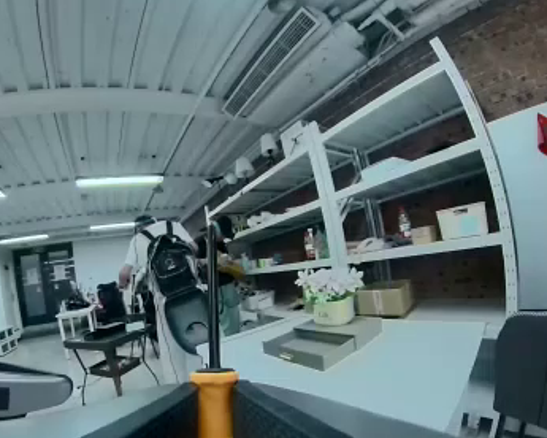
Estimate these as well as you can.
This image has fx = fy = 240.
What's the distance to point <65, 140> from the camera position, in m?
Roughly 2.17 meters.
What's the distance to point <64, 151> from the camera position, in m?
Roughly 2.30 meters.
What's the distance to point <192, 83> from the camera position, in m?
Roughly 2.21 meters.
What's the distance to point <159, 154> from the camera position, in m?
Roughly 3.25 meters.
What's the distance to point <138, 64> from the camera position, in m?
Roughly 1.74 meters.
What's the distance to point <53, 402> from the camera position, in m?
Roughly 0.11 meters.
